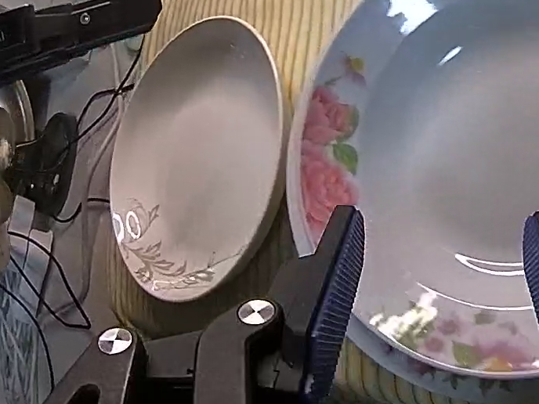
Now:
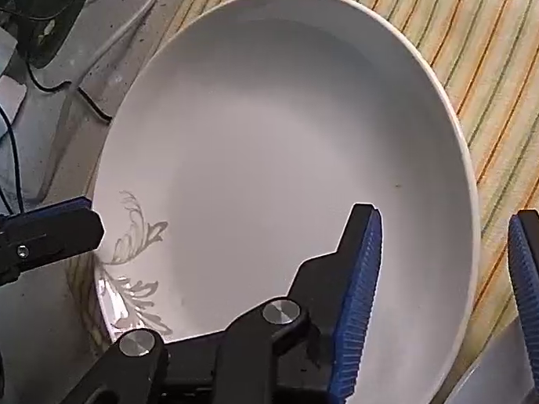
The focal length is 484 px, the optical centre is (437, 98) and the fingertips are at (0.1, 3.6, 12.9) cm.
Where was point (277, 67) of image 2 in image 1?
[192, 80]
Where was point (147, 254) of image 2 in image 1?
[151, 228]
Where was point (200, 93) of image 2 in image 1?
[156, 120]
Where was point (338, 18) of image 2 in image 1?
[213, 31]
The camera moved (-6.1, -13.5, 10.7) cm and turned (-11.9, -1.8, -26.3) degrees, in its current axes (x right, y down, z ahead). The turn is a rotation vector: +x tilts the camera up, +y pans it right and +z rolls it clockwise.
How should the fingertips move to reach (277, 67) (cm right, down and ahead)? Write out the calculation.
Same point in image 1: (192, 80)
Lens distortion: too large to triangulate
Estimated depth ≈ 19.0 cm
Right of the camera ≈ -6.5 cm
Down from the camera ≈ -1.3 cm
From the fingertips = (right, down, depth) - fingertips = (-6.5, -1.3, 19.0) - (0.1, 3.6, 12.9) = (-6.6, -4.9, 6.1) cm
Is that point where the fingertips would close? no
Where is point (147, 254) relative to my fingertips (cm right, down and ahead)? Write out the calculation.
Same point in image 1: (151, 228)
Lens distortion: too large to triangulate
Estimated depth ≈ 18.5 cm
Right of the camera ≈ -13.4 cm
Down from the camera ≈ 7.2 cm
From the fingertips = (right, down, depth) - fingertips = (-13.4, 7.2, 18.5) - (0.1, 3.6, 12.9) = (-13.5, 3.6, 5.6) cm
Is that point where the fingertips would close? no
